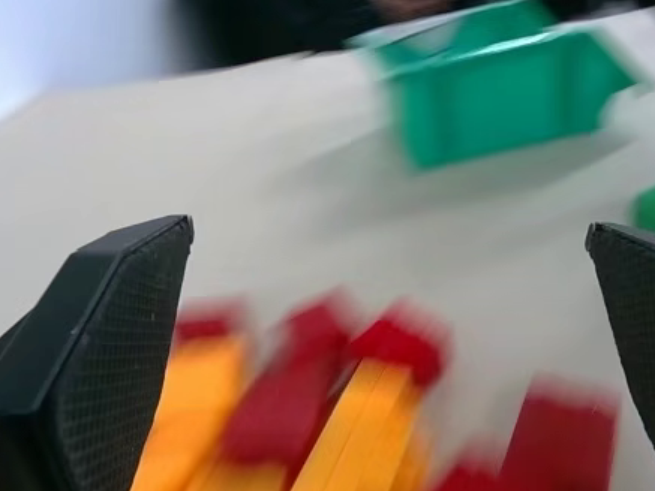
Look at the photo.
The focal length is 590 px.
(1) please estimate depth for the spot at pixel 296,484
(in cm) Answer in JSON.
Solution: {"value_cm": 18.9}
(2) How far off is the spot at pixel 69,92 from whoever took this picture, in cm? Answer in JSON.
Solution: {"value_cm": 83.3}
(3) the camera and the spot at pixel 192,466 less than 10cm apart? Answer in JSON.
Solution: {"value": false}
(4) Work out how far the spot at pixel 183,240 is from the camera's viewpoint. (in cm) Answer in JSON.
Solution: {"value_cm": 10.1}
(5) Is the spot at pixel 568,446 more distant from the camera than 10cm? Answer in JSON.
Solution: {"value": true}
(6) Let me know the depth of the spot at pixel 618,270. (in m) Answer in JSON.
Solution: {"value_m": 0.092}
